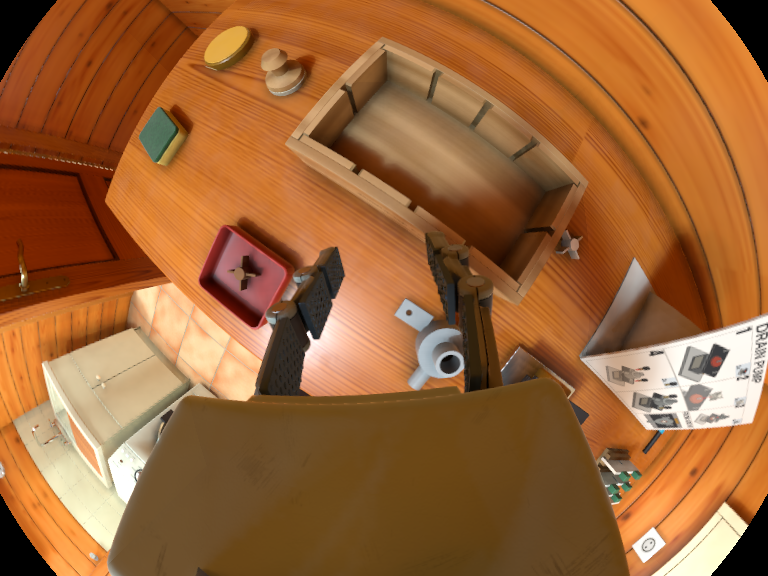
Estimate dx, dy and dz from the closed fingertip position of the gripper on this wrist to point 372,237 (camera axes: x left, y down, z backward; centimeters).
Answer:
(1.2, -4.4, -12.8)

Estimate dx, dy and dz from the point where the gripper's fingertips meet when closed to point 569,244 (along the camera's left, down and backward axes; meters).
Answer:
(-0.236, -0.041, -0.102)

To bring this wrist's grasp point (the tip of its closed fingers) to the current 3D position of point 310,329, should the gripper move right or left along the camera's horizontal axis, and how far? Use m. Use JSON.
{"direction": "left", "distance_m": 0.037}

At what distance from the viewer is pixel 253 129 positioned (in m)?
0.278

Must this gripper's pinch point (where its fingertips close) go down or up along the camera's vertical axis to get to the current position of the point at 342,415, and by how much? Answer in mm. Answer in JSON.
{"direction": "down", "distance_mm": 38}

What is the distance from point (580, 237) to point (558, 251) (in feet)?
0.128

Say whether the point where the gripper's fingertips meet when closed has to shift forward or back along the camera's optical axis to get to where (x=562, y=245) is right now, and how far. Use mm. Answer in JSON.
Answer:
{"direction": "forward", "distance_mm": 118}

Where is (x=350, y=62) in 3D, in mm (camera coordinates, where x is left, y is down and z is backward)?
(45, -305, -260)

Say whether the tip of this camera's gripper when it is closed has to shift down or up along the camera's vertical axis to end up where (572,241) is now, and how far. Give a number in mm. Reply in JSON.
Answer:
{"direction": "up", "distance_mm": 45}

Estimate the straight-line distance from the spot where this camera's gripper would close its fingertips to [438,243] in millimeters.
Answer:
40

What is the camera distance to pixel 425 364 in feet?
0.927

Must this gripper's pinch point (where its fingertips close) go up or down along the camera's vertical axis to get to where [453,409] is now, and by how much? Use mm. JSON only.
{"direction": "down", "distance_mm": 35}

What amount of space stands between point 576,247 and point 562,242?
0.87 inches

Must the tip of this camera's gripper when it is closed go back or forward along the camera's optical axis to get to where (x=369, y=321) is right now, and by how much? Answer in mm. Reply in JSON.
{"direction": "forward", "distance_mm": 143}

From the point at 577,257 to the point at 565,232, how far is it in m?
0.037

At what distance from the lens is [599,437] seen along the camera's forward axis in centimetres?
34.1

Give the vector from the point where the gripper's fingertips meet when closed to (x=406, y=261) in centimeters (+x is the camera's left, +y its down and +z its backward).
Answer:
(-2.7, -1.7, -13.1)

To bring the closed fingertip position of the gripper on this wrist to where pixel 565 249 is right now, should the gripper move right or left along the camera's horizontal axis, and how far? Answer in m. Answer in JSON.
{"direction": "right", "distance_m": 0.231}

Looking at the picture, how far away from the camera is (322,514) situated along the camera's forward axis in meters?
0.028

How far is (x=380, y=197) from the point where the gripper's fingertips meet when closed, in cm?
8.2
